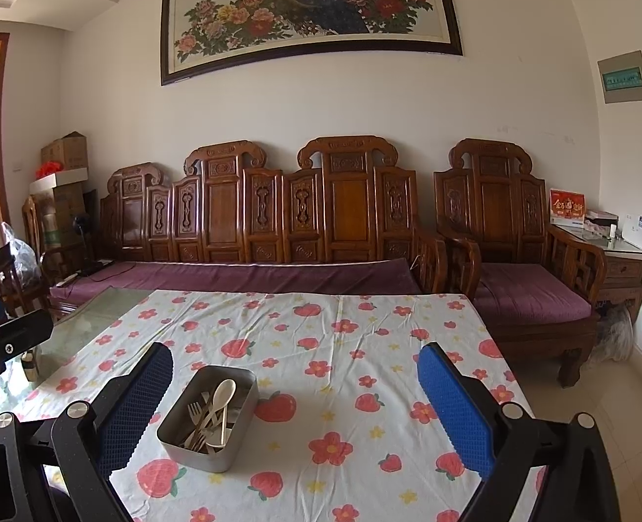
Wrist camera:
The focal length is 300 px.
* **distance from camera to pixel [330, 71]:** 1.39 metres
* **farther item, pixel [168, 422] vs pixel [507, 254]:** pixel [507, 254]
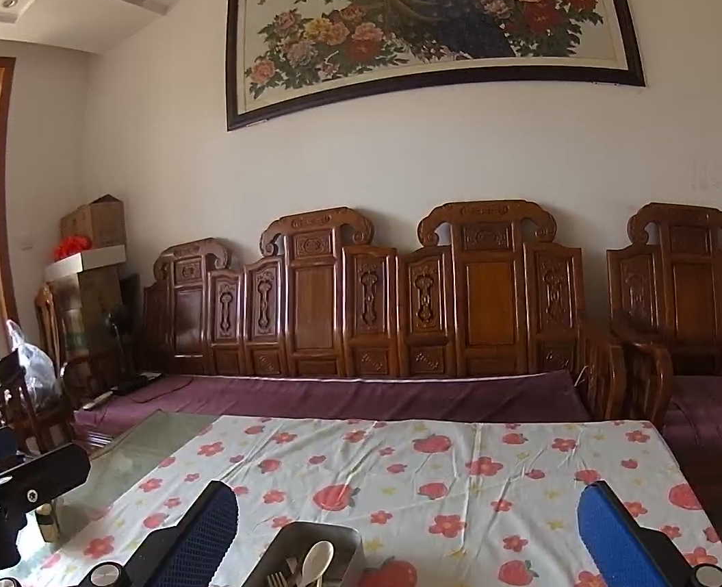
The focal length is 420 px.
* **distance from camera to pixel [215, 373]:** 1.88 metres
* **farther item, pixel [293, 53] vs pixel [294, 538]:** pixel [293, 53]
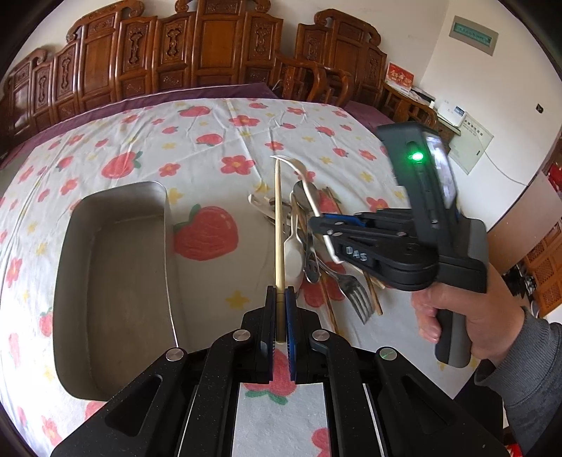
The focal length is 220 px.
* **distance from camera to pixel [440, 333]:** 0.13 metres
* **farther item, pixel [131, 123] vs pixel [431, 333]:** pixel [131, 123]
